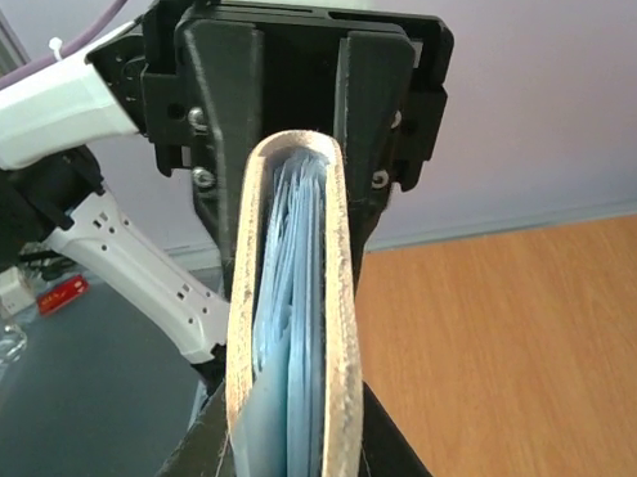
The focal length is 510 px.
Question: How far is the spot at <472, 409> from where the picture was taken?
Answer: Around 56.7 centimeters.

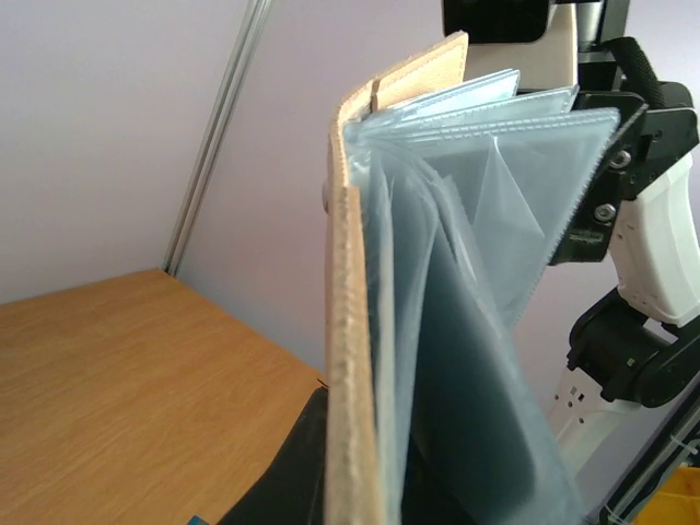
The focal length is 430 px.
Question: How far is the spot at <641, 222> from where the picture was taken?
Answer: Around 31.6 centimeters.

